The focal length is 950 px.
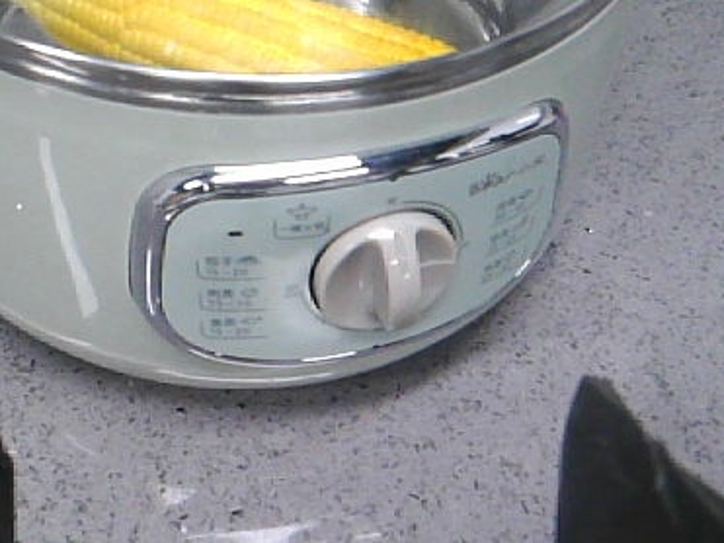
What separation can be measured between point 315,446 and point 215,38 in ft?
0.43

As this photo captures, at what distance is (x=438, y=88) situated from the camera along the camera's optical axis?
0.22 meters

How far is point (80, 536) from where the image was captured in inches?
11.00

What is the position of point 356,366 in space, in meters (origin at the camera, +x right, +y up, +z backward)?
(-0.002, -0.028, -0.279)

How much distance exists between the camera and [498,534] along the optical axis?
29.2cm

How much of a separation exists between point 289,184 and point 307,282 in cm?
3.3

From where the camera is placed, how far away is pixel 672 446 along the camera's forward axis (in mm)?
317

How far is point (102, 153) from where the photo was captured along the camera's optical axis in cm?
21.9

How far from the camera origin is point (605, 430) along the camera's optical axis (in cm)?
10.6

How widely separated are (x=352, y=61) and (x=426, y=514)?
137 mm

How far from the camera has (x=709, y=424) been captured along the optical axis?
0.32 meters

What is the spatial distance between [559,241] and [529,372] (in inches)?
2.48

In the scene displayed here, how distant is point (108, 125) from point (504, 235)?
4.33 inches

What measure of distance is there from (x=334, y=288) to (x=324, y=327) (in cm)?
1.8

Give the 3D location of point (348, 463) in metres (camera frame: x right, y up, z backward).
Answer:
(-0.004, -0.061, -0.302)

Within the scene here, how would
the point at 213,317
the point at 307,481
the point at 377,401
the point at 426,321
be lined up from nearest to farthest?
the point at 213,317, the point at 426,321, the point at 307,481, the point at 377,401

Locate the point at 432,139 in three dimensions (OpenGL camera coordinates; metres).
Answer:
(0.016, 0.031, -0.225)

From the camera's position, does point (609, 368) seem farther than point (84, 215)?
Yes

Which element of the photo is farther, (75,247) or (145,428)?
(145,428)

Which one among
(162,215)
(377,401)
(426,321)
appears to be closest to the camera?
(162,215)

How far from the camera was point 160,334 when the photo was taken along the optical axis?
256mm

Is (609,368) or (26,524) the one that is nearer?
(26,524)

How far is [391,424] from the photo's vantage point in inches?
12.28
